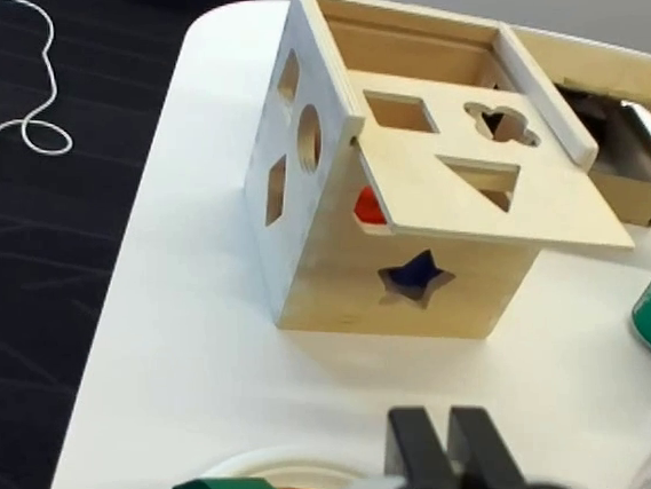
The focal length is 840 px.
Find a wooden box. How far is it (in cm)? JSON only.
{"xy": [417, 112], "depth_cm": 45.8}
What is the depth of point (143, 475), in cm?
40.2
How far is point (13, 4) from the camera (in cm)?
238.6
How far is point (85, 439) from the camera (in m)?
0.409
